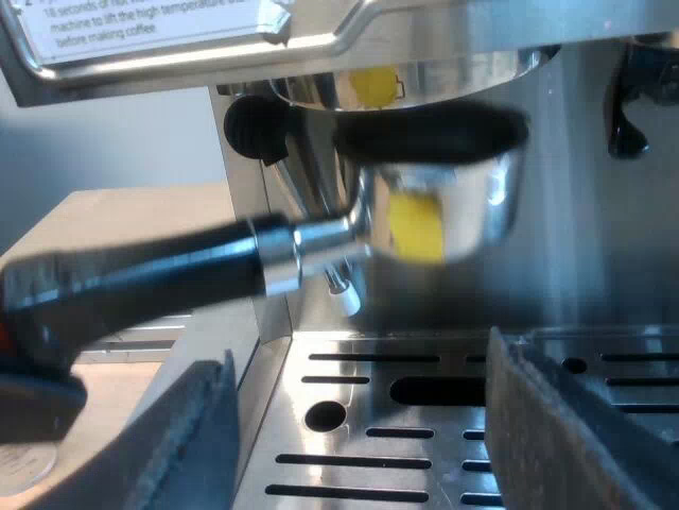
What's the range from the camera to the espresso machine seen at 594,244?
29.4 centimeters.
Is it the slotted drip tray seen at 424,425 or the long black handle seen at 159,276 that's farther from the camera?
The slotted drip tray.
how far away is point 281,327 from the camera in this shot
35.0 centimeters.
